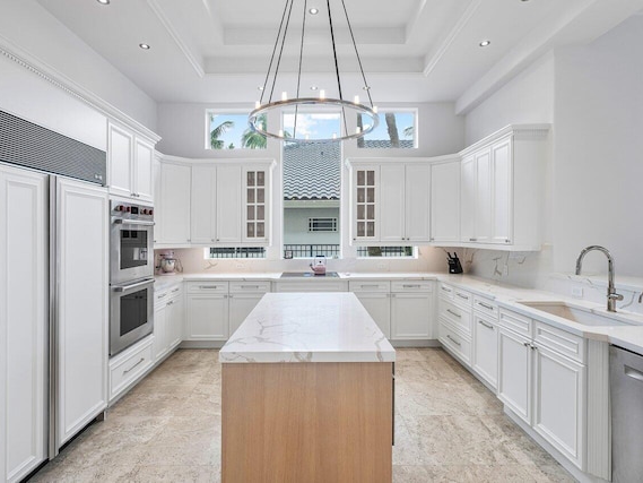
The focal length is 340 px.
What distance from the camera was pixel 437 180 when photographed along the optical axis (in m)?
4.54

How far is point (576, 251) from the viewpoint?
311cm

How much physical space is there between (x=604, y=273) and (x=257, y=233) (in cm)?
367

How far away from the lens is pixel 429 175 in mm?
4606

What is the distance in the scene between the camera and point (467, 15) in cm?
293

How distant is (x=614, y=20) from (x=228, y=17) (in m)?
3.32

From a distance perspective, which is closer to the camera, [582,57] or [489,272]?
[582,57]

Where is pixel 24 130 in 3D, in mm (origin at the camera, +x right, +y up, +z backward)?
(-1606, 599, -1847)

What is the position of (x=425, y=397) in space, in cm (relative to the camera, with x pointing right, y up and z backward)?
(92, -138, -307)

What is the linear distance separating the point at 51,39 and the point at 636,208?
17.1 feet

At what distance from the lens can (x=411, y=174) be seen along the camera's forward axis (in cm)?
462

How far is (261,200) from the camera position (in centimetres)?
455

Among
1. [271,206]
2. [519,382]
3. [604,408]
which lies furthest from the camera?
[271,206]

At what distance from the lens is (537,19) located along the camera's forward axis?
2984 millimetres

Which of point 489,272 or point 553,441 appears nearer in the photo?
point 553,441

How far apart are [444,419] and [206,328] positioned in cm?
287

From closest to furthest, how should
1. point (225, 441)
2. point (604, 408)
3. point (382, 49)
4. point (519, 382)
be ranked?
point (225, 441) → point (604, 408) → point (519, 382) → point (382, 49)

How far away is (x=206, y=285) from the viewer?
13.9 ft

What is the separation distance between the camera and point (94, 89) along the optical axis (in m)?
3.35

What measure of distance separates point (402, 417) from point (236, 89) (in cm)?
408

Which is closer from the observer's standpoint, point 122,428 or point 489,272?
point 122,428

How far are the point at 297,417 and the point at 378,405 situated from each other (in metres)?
0.35

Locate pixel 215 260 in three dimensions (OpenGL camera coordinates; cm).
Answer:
(-151, -27, -487)
